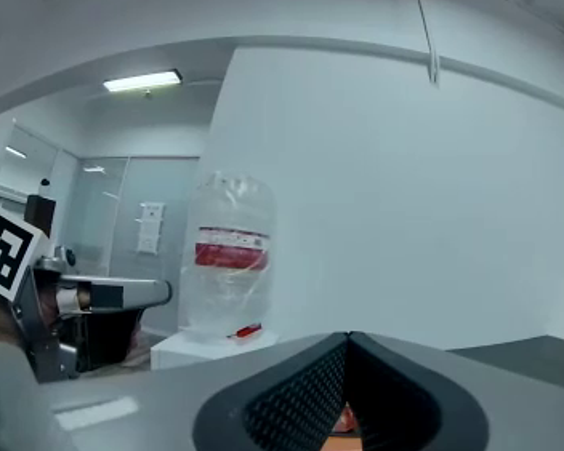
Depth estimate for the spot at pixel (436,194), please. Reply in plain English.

The camera is separated from the spot at pixel (436,194) by 0.794 meters.

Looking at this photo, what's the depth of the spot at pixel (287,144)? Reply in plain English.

The distance from the camera to the spot at pixel (287,144) comes out to 0.932 meters.

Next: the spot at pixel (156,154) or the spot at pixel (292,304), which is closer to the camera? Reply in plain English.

Of the spot at pixel (292,304) and the spot at pixel (156,154), the one nearer the lens is the spot at pixel (292,304).

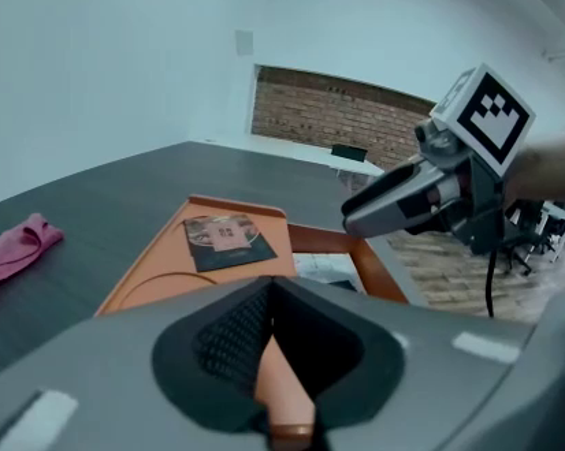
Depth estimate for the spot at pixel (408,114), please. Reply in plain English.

The camera is separated from the spot at pixel (408,114) by 1.585 meters.

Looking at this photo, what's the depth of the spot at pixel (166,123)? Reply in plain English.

The distance from the camera to the spot at pixel (166,123) comes out to 0.746 meters.

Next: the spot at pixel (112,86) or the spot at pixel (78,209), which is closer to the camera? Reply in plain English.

Of the spot at pixel (78,209) and the spot at pixel (112,86), the one nearer the lens is the spot at pixel (78,209).

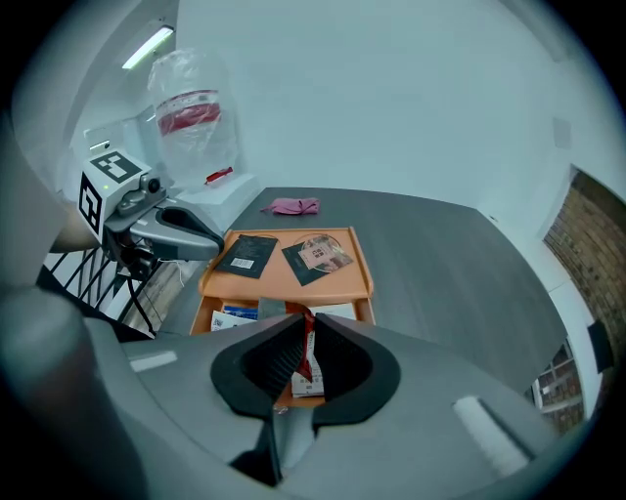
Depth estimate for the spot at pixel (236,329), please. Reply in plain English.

The camera is separated from the spot at pixel (236,329) by 0.070 meters.

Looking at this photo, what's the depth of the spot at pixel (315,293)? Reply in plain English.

The distance from the camera to the spot at pixel (315,293) comes out to 0.182 meters.

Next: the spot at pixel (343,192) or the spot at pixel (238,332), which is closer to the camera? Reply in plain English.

Of the spot at pixel (238,332) and the spot at pixel (343,192), the one nearer the lens is the spot at pixel (238,332).

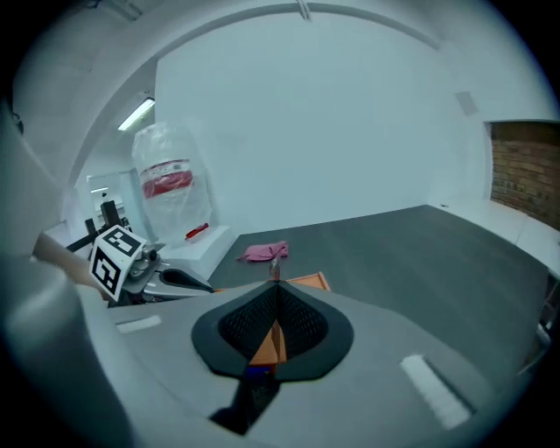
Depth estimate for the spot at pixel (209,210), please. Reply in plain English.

The camera is separated from the spot at pixel (209,210) by 0.514 meters.

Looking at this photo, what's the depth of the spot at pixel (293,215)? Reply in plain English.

The distance from the camera to the spot at pixel (293,215) comes out to 0.658 meters.

